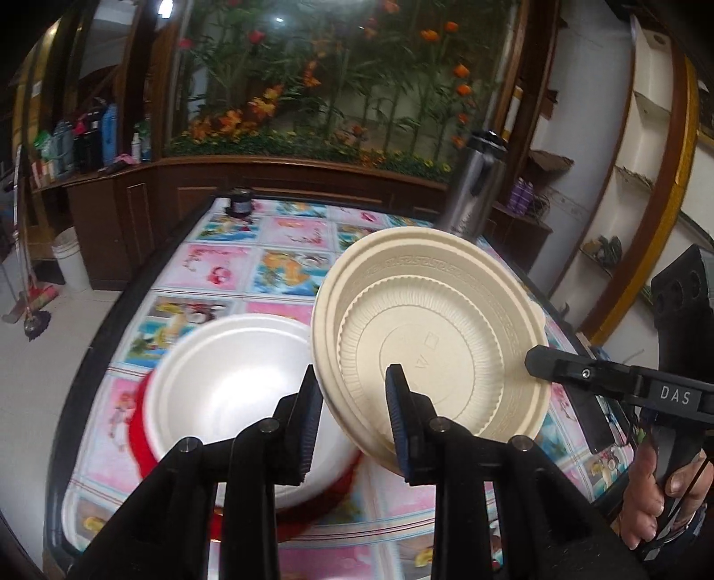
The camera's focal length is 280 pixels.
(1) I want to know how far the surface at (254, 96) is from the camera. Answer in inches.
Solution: Approximately 38.1 inches
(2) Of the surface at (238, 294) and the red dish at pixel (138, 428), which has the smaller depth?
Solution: The red dish at pixel (138, 428)
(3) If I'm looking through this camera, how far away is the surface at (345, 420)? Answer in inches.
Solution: Approximately 4.0 inches
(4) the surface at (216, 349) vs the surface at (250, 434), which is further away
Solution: The surface at (216, 349)
